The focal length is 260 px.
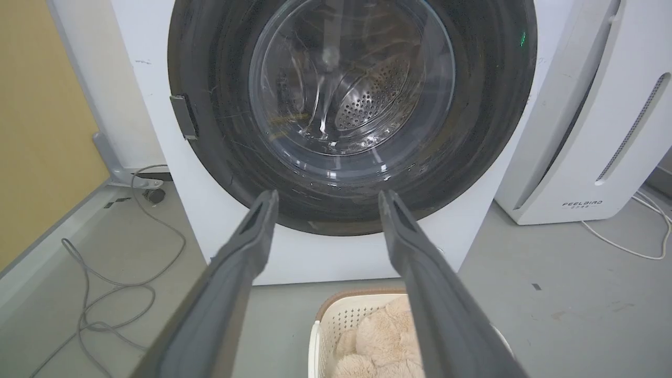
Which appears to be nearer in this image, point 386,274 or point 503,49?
point 503,49

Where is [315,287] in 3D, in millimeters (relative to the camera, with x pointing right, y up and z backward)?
(-42, -266, -649)

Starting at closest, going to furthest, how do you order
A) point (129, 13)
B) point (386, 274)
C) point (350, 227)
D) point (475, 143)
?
point (129, 13), point (475, 143), point (350, 227), point (386, 274)

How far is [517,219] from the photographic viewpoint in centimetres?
82.5

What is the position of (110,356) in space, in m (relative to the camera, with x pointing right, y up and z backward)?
(-0.475, -0.375, -0.523)

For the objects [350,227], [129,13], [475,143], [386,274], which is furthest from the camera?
[386,274]

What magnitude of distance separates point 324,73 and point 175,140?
0.845 feet

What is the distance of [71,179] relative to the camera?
79.2 centimetres

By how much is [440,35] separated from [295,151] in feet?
0.93

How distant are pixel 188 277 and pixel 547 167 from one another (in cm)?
104.6

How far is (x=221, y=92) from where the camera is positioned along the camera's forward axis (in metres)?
0.35

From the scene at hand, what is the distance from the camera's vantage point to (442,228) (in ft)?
1.81

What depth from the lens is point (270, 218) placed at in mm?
92

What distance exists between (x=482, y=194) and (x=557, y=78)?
43.3cm

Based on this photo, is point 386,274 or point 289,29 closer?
point 289,29

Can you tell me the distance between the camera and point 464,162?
1.359 feet

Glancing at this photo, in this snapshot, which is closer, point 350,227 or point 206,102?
point 206,102

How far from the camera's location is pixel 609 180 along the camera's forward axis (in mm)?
715

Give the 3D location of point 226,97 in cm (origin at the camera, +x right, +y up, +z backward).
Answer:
(-15.0, 11.9, -36.0)

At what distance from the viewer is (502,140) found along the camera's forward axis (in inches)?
15.18

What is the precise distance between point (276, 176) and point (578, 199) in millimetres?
915

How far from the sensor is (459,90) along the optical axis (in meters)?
0.38

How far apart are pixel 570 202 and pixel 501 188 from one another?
19.5 cm
